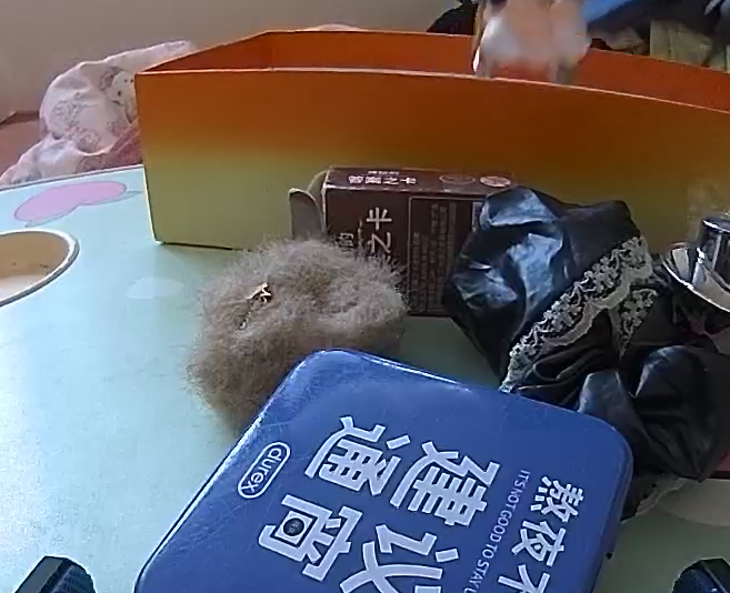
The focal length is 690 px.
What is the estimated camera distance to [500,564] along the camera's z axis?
89mm

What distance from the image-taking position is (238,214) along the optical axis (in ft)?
0.802

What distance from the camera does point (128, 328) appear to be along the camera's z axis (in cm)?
20.4

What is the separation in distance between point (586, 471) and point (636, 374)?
0.036 meters

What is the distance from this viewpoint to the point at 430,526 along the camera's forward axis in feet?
0.312

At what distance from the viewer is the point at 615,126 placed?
0.211 m

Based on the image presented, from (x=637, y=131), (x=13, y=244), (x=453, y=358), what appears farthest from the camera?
(x=13, y=244)

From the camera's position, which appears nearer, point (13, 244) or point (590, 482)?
point (590, 482)

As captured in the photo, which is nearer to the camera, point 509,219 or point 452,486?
point 452,486

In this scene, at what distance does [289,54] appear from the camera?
1.061 ft

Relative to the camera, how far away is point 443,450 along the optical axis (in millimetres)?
105

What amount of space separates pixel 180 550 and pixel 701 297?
0.114 m

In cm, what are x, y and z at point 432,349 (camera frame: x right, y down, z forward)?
(1.9, 1.5, 18.9)

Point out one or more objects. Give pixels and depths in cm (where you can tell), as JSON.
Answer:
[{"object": "black lace-trimmed cloth", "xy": [562, 295]}, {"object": "box", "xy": [496, 151], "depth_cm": 21.7}, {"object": "brown carton", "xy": [396, 218], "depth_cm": 19.2}, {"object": "brown fluffy ball", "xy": [290, 318], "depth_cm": 14.7}, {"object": "figurine", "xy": [523, 34], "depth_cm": 22.5}, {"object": "blue tin", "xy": [418, 518], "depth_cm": 9.6}]

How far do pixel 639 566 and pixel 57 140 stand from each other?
2.233ft

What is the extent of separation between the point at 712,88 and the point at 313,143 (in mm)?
213

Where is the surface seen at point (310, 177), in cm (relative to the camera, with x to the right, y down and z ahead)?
(-1.8, -4.1, 23.0)

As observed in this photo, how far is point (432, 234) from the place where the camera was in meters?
0.192
